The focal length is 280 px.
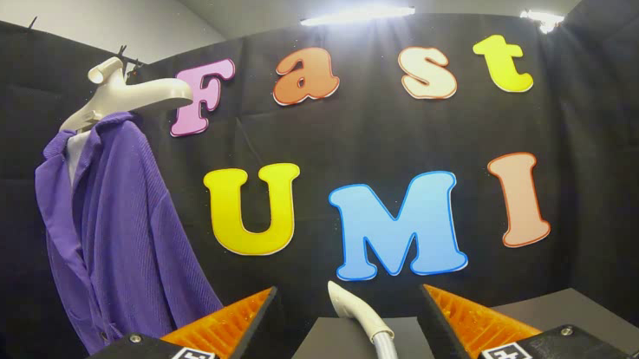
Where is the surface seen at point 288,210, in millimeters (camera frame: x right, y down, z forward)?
(-90, 101, 805)

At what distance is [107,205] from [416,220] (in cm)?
67.0

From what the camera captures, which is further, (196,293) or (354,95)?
(354,95)

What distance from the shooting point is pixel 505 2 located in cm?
184.6

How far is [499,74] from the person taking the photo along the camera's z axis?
70.3 cm

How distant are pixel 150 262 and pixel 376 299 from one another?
0.59 m

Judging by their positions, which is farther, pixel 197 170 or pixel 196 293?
pixel 197 170

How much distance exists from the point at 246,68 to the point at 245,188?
1.635ft

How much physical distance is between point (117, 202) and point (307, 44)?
890 millimetres

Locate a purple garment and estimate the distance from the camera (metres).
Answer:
(118, 236), 0.291 metres

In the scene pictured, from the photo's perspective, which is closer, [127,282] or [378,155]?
[127,282]

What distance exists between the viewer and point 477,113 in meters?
0.70

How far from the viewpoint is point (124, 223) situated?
0.29m

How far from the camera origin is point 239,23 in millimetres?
2685

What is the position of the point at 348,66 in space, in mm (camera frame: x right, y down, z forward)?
(87, -426, 863)

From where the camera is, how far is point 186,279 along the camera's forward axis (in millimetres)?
317

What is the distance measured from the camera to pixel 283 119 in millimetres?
874

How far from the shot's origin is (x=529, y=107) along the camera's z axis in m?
0.66

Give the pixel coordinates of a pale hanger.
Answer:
(131,98)
